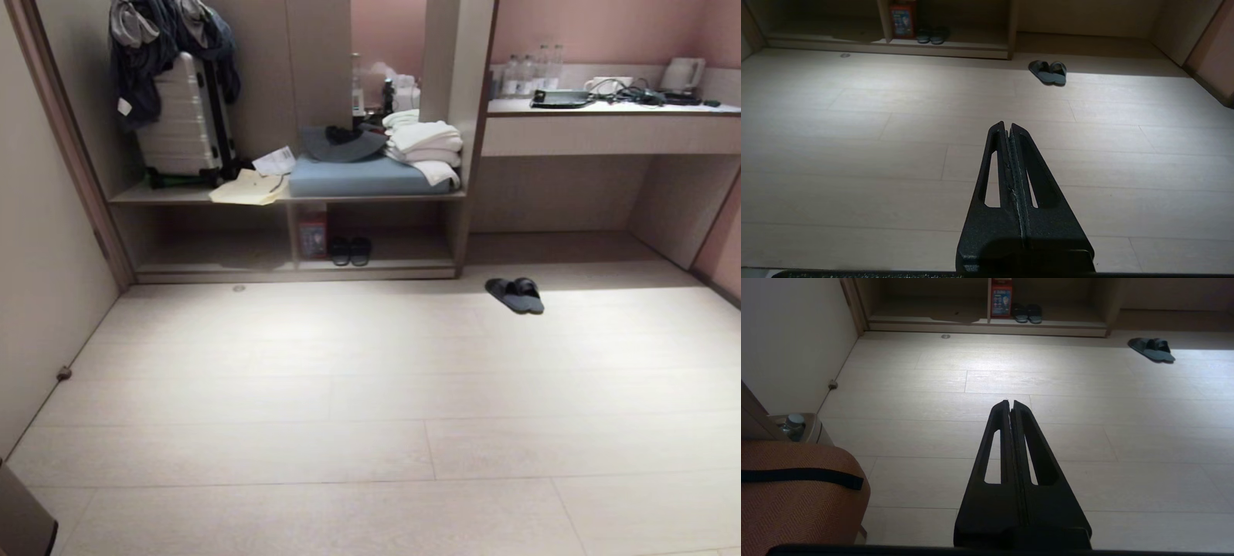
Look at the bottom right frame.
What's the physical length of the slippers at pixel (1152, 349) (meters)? 0.23 m.
